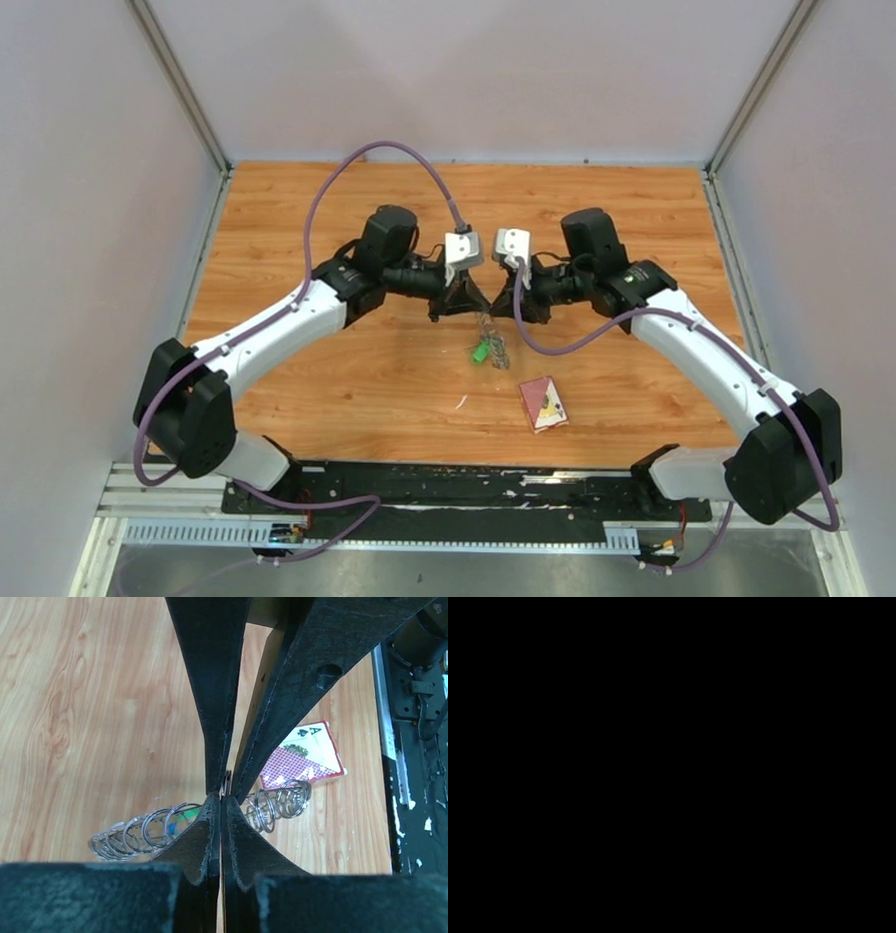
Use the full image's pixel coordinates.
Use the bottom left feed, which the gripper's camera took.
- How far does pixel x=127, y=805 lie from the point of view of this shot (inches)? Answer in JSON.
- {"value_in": 13.7}
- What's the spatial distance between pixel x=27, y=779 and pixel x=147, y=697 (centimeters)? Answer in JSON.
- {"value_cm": 15.5}
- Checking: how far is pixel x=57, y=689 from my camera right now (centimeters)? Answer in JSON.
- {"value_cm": 38.7}
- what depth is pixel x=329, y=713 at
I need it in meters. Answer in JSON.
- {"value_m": 0.406}
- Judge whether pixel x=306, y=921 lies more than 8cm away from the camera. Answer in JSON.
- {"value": false}
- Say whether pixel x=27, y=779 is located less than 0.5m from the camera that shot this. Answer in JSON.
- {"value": true}
